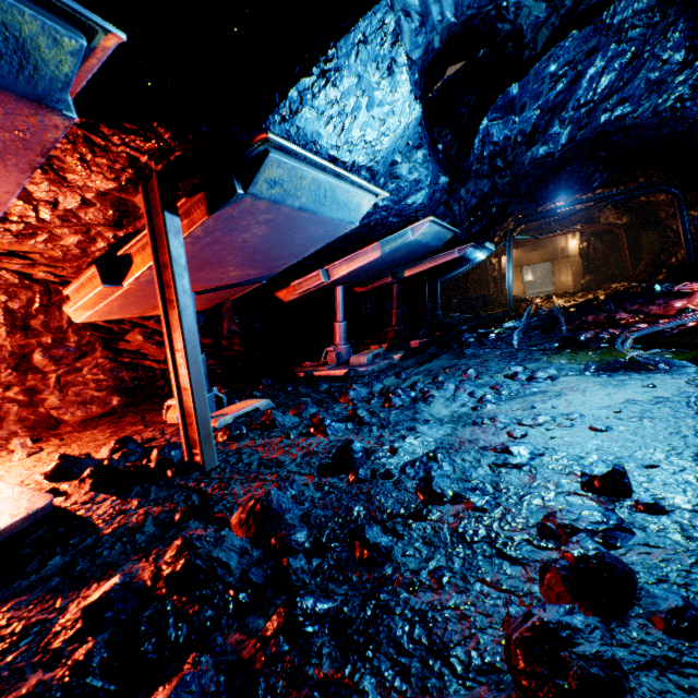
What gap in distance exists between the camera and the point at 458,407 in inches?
142

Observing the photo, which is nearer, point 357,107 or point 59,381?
point 357,107

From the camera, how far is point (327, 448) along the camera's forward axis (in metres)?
2.69

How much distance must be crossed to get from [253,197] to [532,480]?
96.8 inches

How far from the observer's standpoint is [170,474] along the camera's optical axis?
95.3 inches

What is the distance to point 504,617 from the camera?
1165 mm

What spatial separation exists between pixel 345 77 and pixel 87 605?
3031 mm

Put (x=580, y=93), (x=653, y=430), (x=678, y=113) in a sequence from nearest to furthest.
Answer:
(x=653, y=430), (x=580, y=93), (x=678, y=113)

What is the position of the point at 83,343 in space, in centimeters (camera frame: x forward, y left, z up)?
(500, 381, 9)

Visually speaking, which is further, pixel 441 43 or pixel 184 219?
pixel 441 43

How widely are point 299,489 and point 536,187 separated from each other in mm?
12106

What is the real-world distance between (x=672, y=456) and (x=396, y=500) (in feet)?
5.10

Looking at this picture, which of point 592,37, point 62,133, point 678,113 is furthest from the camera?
point 678,113

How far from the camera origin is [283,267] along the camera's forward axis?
163 inches

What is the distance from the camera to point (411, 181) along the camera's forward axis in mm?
4367

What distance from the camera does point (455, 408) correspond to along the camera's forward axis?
360 cm

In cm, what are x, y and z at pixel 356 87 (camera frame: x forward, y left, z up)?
(233, -5, 175)

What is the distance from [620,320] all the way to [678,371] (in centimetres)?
484

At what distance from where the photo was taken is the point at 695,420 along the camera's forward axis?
234 cm

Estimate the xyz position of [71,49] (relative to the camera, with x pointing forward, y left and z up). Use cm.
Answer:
(136, 108, 116)

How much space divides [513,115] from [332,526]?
6.44 meters

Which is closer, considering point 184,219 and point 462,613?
point 462,613

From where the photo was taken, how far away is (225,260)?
10.7 ft
